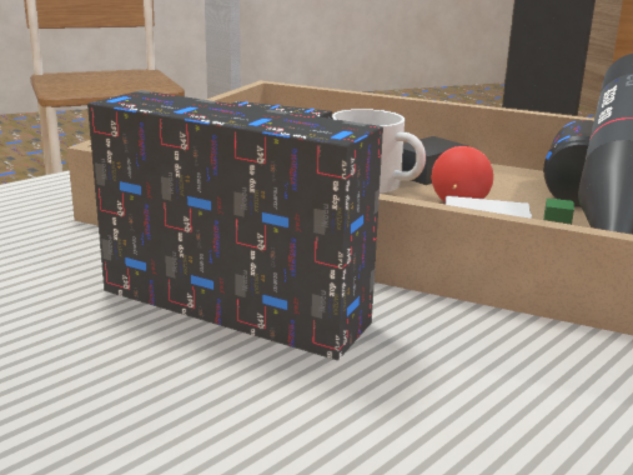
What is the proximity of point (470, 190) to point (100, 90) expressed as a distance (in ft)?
5.765

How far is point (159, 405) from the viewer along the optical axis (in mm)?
445

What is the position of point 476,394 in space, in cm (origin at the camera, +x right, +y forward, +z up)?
(10.3, 46.1, -10.1)

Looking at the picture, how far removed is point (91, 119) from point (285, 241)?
0.572ft

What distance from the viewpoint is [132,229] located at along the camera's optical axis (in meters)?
0.541

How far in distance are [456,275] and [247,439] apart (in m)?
0.233

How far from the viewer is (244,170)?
0.475m

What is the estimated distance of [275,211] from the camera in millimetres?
474

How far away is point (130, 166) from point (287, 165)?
0.133 meters

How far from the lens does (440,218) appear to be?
0.560 m

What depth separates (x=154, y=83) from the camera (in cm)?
235.9

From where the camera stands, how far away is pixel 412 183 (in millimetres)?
841

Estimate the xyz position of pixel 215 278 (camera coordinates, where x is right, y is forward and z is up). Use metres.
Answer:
(-0.073, 0.519, -0.029)

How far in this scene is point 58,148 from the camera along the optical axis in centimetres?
217.9

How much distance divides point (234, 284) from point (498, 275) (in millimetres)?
207

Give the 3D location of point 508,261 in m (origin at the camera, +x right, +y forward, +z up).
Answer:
(0.149, 0.551, -0.019)

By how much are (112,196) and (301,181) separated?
0.542 ft

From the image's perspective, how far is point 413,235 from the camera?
57.5cm
